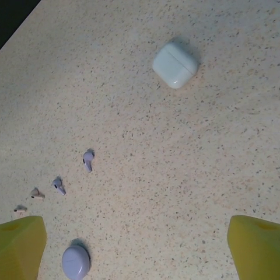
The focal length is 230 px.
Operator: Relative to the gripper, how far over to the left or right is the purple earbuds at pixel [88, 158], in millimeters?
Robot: 72 to the left
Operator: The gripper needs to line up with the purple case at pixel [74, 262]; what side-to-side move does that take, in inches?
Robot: 3.5 to the left
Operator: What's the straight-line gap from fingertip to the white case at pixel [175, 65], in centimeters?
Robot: 23.5
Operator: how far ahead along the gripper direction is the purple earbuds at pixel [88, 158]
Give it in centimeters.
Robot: 24.3
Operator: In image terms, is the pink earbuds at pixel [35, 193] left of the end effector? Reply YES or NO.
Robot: YES
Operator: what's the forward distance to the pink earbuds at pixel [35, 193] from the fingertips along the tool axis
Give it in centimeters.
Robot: 27.1
